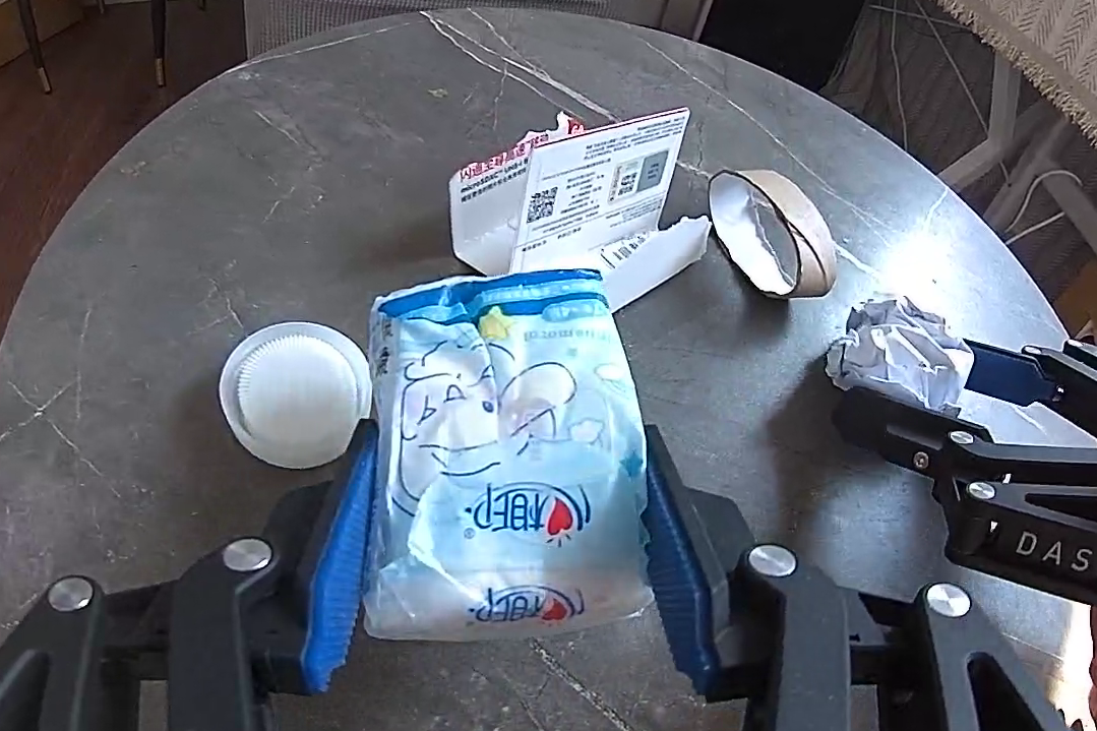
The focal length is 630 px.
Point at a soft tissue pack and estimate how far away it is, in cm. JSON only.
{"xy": [513, 447], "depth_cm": 10.8}
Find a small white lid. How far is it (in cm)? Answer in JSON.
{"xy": [294, 387], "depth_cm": 14.8}
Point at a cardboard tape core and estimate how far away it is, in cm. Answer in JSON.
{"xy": [745, 218], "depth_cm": 24.3}
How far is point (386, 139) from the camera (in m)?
0.25
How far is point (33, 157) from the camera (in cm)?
93.0
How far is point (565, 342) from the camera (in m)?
0.12
